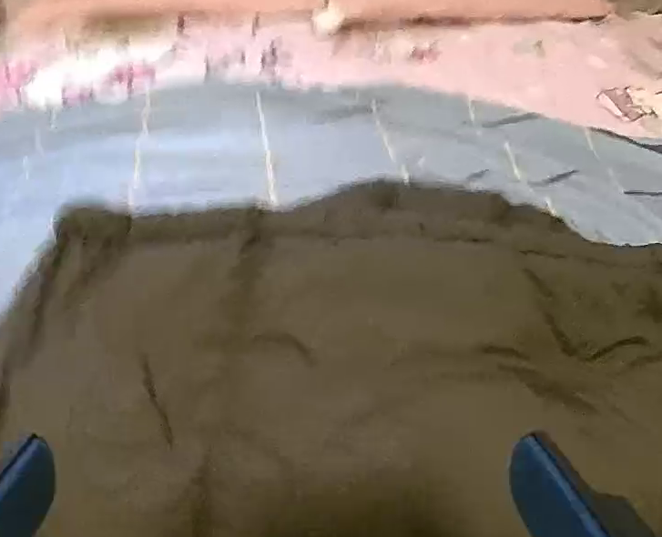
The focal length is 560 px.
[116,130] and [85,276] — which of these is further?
[116,130]

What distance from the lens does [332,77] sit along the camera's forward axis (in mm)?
830

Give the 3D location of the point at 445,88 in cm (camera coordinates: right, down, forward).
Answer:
(17.8, -27.4, 81.3)

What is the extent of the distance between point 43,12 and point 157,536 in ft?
3.695

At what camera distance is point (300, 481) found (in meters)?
0.235

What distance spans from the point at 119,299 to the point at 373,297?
0.140 m

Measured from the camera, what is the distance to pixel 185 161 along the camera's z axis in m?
0.627

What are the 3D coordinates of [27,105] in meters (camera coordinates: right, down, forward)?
(-0.474, -0.263, 0.764)

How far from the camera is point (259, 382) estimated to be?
0.264m

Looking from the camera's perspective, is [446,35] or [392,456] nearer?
[392,456]

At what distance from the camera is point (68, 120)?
69.8 centimetres

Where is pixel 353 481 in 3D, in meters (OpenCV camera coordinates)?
(0.011, 0.093, 0.233)

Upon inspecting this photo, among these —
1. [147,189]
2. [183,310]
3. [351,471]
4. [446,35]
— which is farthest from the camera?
[446,35]

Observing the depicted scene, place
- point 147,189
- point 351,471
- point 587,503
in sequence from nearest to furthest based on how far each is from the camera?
point 587,503
point 351,471
point 147,189

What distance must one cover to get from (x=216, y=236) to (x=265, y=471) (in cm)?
14.1

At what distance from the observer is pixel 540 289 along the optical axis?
294 mm

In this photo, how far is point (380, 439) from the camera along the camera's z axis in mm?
242

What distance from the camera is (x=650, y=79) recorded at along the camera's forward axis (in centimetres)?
91.8

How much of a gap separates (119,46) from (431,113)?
1.959ft

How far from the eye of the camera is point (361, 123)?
705mm

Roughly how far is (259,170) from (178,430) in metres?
0.408

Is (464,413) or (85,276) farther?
(85,276)

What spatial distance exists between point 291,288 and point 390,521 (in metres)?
0.128
